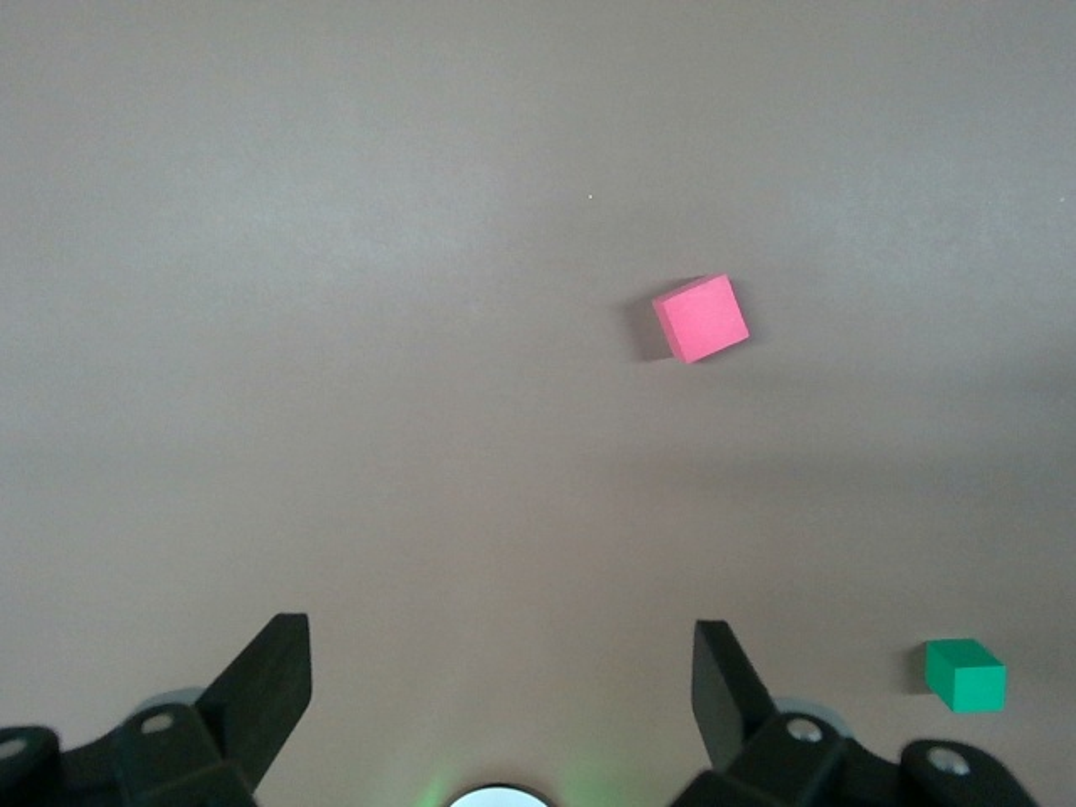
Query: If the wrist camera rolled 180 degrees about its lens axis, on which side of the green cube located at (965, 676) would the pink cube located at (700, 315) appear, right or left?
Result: Right
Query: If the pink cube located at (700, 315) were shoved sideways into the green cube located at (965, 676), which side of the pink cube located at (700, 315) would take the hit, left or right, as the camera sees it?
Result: Right
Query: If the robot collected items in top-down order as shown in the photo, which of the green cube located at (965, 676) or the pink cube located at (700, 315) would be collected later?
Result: The green cube
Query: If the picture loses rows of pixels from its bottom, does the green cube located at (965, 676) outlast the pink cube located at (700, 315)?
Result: No
